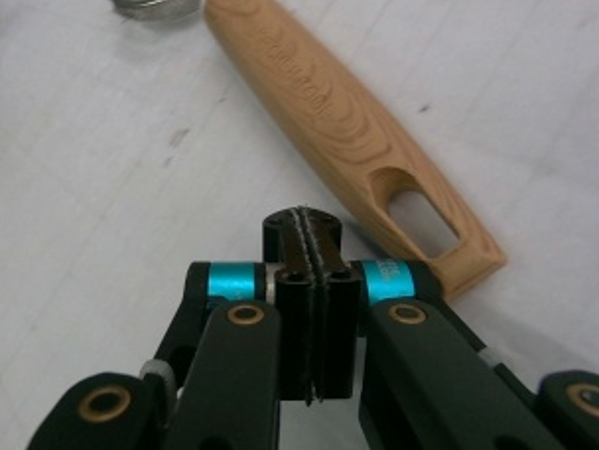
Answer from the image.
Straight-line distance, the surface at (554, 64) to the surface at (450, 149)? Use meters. approx 0.029 meters
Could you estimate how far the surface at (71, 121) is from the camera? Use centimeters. That's 18.6 centimeters.
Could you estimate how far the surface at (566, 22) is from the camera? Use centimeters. Its depth is about 10.7 centimeters.
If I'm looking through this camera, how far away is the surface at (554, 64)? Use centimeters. It's about 10.5 centimeters away.
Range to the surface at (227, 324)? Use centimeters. Looks like 6.5 centimeters.
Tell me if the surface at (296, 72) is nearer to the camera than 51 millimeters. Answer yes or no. No.
